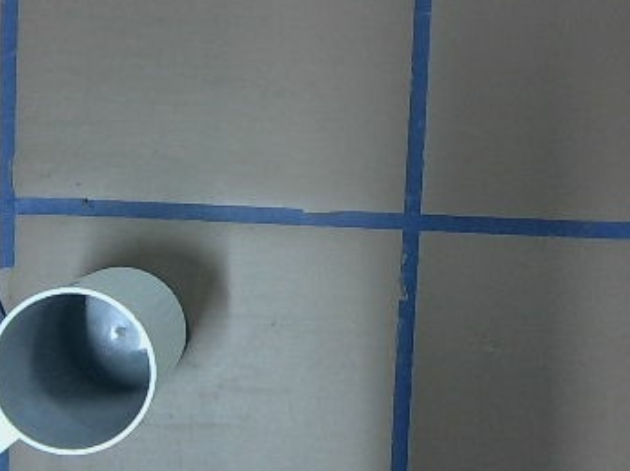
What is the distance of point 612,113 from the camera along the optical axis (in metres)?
0.48

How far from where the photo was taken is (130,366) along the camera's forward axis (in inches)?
20.26

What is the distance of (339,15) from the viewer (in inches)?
19.10

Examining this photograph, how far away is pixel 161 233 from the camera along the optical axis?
505 millimetres

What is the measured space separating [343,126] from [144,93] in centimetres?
11.9

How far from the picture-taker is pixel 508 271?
19.62 inches

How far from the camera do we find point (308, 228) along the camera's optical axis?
0.50 meters

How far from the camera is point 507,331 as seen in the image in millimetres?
502

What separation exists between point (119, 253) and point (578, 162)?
277 millimetres

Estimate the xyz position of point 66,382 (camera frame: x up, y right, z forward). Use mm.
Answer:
(-85, -143, 493)

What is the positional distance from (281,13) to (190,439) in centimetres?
26.1

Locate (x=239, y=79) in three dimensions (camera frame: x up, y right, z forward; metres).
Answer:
(0.092, -0.044, 0.492)

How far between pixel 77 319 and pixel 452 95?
10.25 inches

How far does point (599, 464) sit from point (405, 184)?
0.670 feet

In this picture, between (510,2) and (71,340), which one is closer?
(510,2)

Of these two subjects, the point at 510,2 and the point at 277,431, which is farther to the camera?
the point at 277,431

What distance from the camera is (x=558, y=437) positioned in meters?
0.51

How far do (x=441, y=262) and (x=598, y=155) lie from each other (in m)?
0.11

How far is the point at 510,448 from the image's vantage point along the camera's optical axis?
20.09 inches

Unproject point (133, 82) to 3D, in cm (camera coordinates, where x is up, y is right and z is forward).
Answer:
(9.0, -10.7, 49.5)
